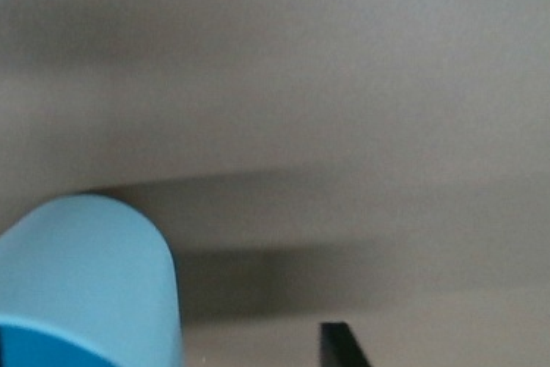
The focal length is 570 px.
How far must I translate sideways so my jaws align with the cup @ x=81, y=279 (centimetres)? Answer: Left: 1.8 centimetres.
